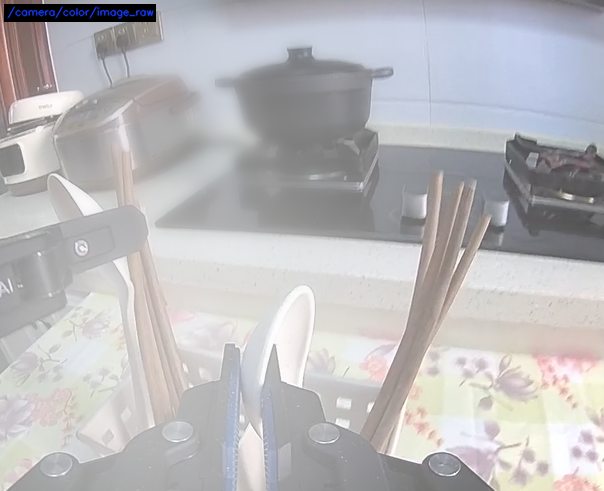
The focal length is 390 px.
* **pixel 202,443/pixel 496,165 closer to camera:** Pixel 202,443.
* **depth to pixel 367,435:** 16 cm.
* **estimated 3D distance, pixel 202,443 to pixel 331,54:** 91 cm.
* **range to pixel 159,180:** 74 cm.
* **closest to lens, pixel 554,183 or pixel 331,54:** Pixel 554,183.
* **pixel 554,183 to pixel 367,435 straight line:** 50 cm.
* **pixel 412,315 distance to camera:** 16 cm.
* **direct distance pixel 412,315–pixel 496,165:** 62 cm.
